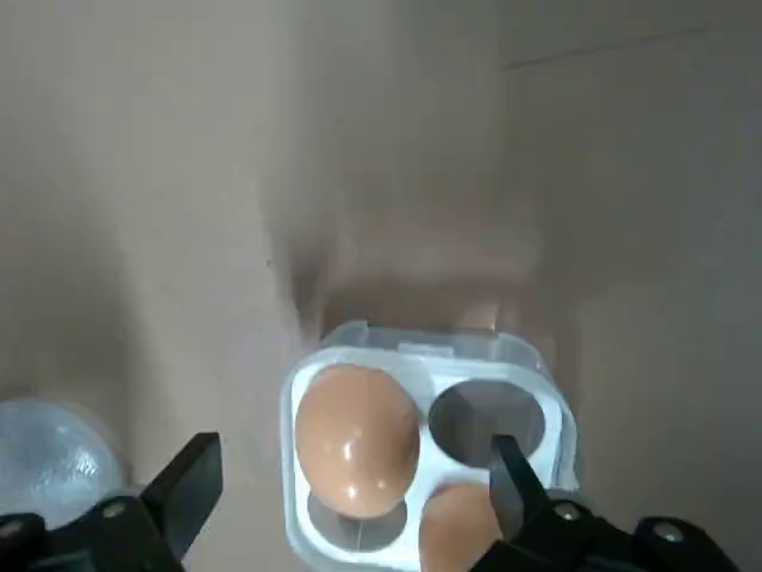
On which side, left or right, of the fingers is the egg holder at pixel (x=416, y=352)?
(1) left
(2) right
2

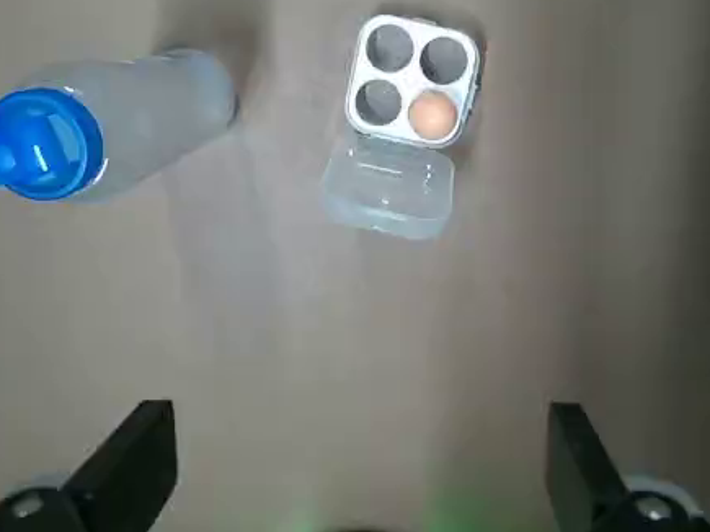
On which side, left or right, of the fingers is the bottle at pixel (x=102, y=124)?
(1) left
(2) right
1

